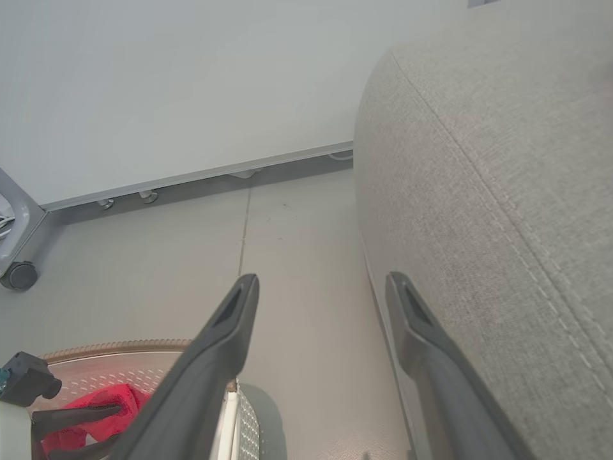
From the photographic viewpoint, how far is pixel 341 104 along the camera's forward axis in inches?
24.62

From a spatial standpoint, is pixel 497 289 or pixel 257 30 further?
pixel 257 30

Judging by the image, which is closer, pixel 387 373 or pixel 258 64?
pixel 387 373

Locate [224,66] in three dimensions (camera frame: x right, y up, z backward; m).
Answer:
(-0.140, 0.280, -0.563)

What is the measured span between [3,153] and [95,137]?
194 mm

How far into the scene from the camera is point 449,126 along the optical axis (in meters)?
0.19

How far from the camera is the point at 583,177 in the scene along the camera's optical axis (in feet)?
0.39

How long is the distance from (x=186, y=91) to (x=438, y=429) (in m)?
0.65

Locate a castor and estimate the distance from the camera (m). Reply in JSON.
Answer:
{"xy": [18, 276], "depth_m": 0.640}

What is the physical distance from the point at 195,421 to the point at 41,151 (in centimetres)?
79.0

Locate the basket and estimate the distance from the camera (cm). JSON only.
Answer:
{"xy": [119, 348], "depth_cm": 33.6}

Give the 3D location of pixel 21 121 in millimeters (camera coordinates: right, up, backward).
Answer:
(-526, 200, -594)

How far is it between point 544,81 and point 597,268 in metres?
0.12

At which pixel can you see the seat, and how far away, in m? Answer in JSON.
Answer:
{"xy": [515, 223], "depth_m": 0.127}

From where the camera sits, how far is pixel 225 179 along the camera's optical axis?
814 mm

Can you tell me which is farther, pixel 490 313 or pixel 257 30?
pixel 257 30

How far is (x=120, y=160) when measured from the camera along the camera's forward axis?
66.6 centimetres

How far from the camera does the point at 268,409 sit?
403 mm

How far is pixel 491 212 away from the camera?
0.14m

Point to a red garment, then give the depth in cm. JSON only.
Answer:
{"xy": [101, 402], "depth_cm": 33.2}

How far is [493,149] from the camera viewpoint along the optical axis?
15.4 cm
